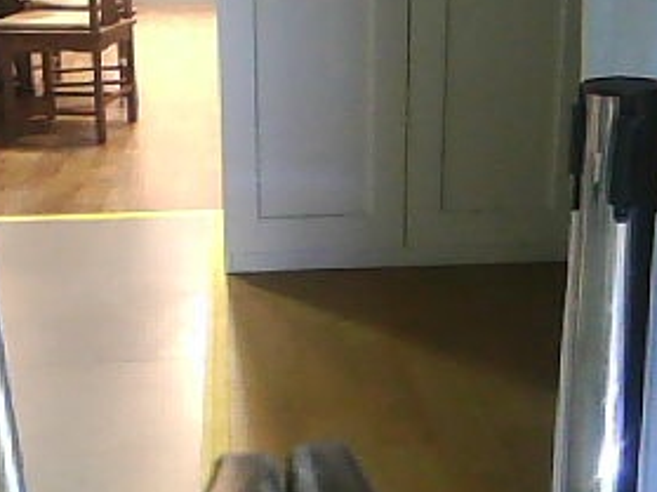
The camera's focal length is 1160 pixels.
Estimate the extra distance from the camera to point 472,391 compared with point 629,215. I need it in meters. 1.53
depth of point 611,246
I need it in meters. 0.93
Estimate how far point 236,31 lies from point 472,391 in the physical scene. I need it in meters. 1.11
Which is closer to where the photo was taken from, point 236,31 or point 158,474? point 158,474
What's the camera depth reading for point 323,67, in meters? 2.98
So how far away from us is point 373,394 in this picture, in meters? 2.45
